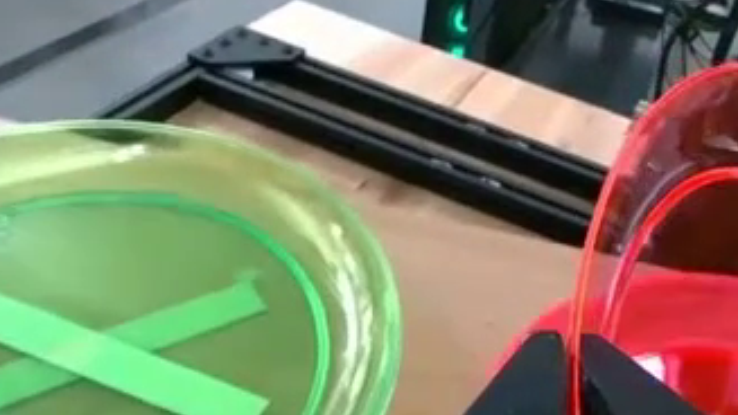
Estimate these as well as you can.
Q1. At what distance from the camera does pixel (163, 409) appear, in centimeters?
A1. 17.7

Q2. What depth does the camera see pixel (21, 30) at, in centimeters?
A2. 233.5

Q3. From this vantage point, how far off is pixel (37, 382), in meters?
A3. 0.183

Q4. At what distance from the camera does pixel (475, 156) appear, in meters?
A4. 0.515

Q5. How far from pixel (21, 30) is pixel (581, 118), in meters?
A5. 2.144

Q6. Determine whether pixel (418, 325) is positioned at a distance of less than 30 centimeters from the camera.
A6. yes

